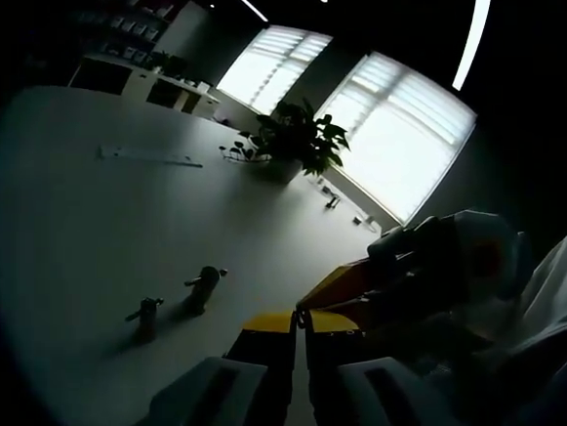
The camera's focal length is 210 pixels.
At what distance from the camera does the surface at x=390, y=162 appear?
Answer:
217.8 centimeters.
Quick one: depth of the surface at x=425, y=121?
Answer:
191.0 centimeters.
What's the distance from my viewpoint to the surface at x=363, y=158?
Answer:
233.3 centimeters.
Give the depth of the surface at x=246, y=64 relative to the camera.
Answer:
325.0 centimeters.
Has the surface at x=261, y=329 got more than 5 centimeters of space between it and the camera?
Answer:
Yes.
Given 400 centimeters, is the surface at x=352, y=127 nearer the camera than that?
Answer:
Yes.
